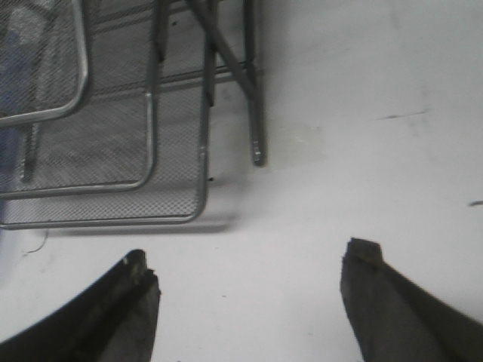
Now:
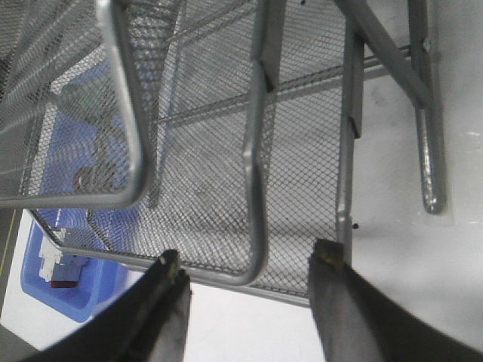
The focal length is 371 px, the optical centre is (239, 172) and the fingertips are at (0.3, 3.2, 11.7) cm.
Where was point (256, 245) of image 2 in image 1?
[151, 154]
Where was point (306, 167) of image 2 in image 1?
[175, 139]
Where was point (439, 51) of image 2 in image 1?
[263, 69]
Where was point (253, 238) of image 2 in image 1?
[149, 149]
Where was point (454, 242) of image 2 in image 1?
[270, 182]
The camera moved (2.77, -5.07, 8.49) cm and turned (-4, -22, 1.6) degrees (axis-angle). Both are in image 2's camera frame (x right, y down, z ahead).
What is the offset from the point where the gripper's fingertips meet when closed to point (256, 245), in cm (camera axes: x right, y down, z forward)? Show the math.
Same point in image 1: (151, 154)
Lens distortion: small
Corrected for the turn = (151, 154) rotated by (4, 22, -1.6) degrees = (295, 129)
Shift in y = 129 − 245 = -116 px
Pixels from centre = 129 − 172 = -43 px
Depth = (focal length × move down − pixels from centre × move ahead) / shift = (371 × (-5.07) − (-43) × 8.49) / (-116) = (-1880.97 − (-365.07)) / (-116) = -1515.9 / (-116) = 13.1 cm
Right of the camera = (x − centre x) × depth / focal length = (256 − 239) × 13.1 / 371 = 0.6 cm
Down from the camera = (y − centre y) × depth / focal length = (245 − 172) × 13.1 / 371 = 2.6 cm
From the fingertips = (right, down, depth) − fingertips = (0.6, 2.6, 13.1) − (0.3, 3.2, 11.7) = (0.3, -0.6, 1.4) cm
Between the fingers? no
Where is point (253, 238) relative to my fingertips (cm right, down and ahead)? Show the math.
Same point in image 1: (149, 149)
Lens distortion: small
Corrected for the turn = (149, 149) rotated by (4, 22, -1.6) degrees = (293, 124)
Shift in y = 124 − 238 = -114 px
Pixels from centre = 124 − 172 = -48 px
Depth = (focal length × move down − pixels from centre × move ahead) / shift = (371 × (-5.07) − (-48) × 8.49) / (-114) = (-1880.97 − (-407.52)) / (-114) = -1473.45 / (-114) = 12.9 cm
Right of the camera = (x − centre x) × depth / focal length = (253 − 239) × 12.9 / 371 = 0.5 cm
Down from the camera = (y − centre y) × depth / focal length = (238 − 172) × 12.9 / 371 = 2.3 cm
From the fingertips = (right, down, depth) − fingertips = (0.5, 2.3, 12.9) − (0.3, 3.2, 11.7) = (0.2, -0.9, 1.2) cm
Between the fingers? maybe
